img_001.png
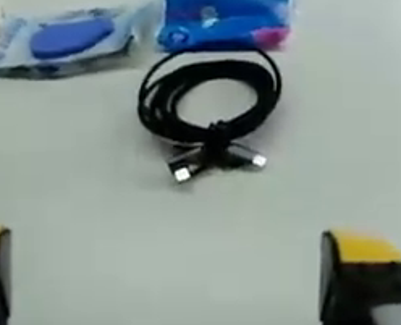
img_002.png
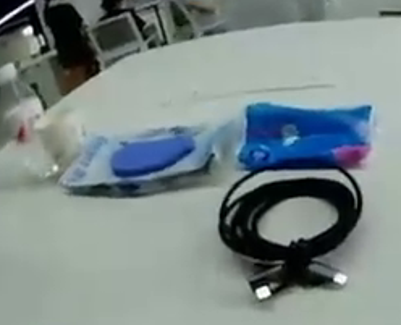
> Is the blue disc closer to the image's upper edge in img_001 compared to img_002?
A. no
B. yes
B
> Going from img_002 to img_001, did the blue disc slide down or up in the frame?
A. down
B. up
B
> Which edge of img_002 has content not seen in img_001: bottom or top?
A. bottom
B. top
B
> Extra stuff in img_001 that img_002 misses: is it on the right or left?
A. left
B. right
B
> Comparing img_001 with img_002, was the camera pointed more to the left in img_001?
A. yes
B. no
B
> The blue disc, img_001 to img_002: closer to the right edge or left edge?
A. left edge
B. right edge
B
